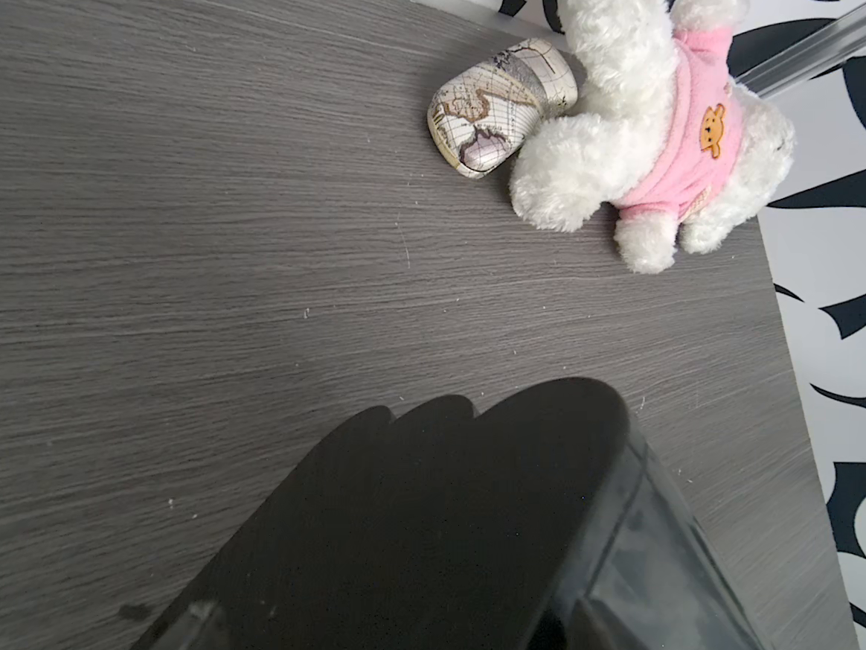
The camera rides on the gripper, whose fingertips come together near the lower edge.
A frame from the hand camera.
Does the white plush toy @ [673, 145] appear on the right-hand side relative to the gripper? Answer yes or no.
Yes
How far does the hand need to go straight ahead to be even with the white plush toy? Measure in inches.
13.9 inches
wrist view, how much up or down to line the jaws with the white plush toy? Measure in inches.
Up by 1.8 inches
